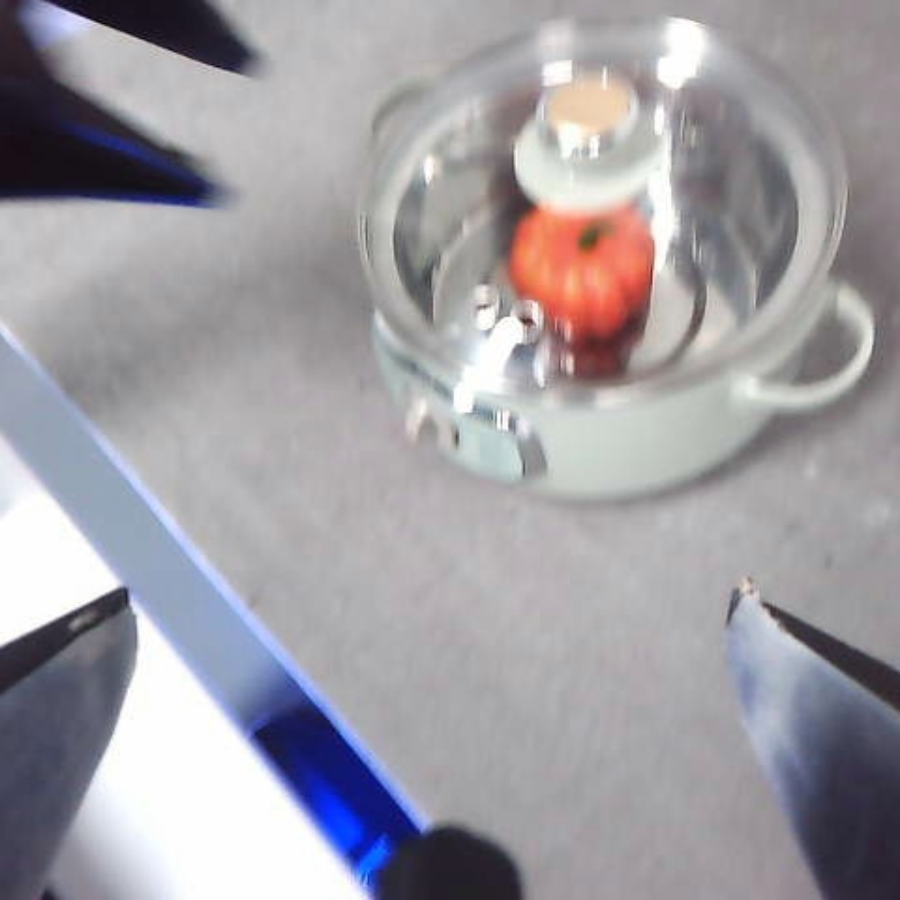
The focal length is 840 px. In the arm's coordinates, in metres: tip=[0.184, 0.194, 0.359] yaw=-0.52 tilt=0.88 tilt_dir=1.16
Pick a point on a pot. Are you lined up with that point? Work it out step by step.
Pot: at (629, 430)
Going straight down, the gripper lands at: (514, 820)
Offset right in the picture ≈ 0.064 m
Offset up in the picture ≈ 0.159 m
Picture right, in the arm's axes = (cos(yaw), sin(yaw)) = (cos(-0.52), sin(-0.52)) = (0.868, -0.497)
Picture up, in the arm's axes = (-sin(yaw), cos(yaw)) = (0.497, 0.868)
Move = offset right * picture right + offset up * picture up = 0.064 * (0.868, -0.497) + 0.159 * (0.497, 0.868) = (0.135, 0.106) m
Target = tip + move = (0.184, 0.194) + (0.135, 0.106) = (0.319, 0.300) m
Length of the move = sqrt(0.135^2 + 0.106^2) = 0.172 m
Lined up (within 0.02 m)? 0.172 >= 0.02, so no
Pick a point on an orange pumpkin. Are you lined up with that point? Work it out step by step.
Orange pumpkin: at (582, 267)
Going straight down, the gripper lands at: (514, 820)
Offset right in the picture ≈ 0.049 m
Offset up in the picture ≈ 0.255 m
Picture right, in the arm's axes = (cos(yaw), sin(yaw)) = (cos(-0.52), sin(-0.52)) = (0.868, -0.497)
Picture up, in the arm's axes = (-sin(yaw), cos(yaw)) = (0.497, 0.868)
Move = offset right * picture right + offset up * picture up = 0.049 * (0.868, -0.497) + 0.255 * (0.497, 0.868) = (0.169, 0.197) m
Target = tip + move = (0.184, 0.194) + (0.169, 0.197) = (0.353, 0.391) m
Length of the move = sqrt(0.169^2 + 0.197^2) = 0.260 m
Lined up (within 0.02 m)? 0.260 >= 0.02, so no
